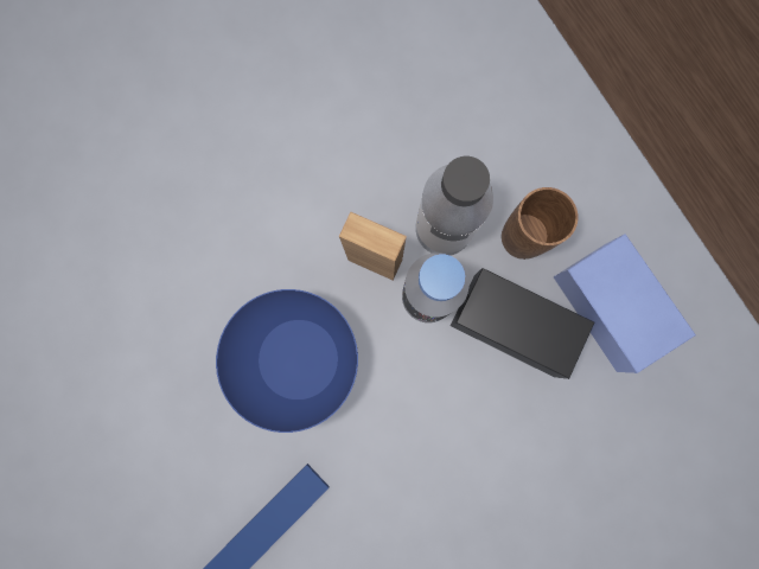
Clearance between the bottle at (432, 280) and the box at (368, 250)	11 mm
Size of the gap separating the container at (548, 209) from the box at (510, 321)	28 mm
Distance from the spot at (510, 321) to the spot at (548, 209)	100 mm
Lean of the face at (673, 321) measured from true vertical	90°
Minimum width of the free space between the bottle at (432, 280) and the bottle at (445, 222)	14 mm
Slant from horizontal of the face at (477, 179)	0°
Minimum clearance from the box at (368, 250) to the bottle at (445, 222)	22 mm
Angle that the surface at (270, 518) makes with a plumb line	90°
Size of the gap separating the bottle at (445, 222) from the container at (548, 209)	23 mm
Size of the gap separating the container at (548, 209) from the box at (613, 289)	21 mm
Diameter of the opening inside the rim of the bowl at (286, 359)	106 mm
